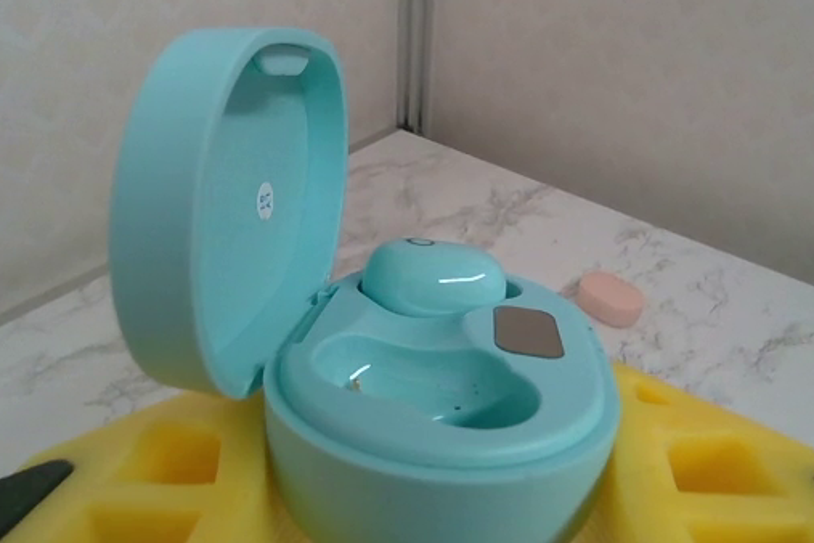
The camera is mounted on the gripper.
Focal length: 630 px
Prompt: If I'm looking through this camera, how far away is the seated teal earbud?
[a] 86 mm
[b] 20 mm
[c] 179 mm
[d] 42 mm
Response: [a]

Prompt: If I'm looking through this camera, how far away is the teal charging case?
[a] 120 mm
[b] 55 mm
Response: [b]

Prompt: If I'm looking through this camera, how far away is the white sticker?
[a] 45 mm
[b] 89 mm
Response: [b]

Prompt: How far apart, point to point, are the teal charging case @ x=442, y=440 and the seated teal earbud @ x=416, y=277? Measure in mm.
Response: 33 mm.

Prompt: How far does the seated teal earbud extend at its longest? Measure in mm.
Response: 21 mm.

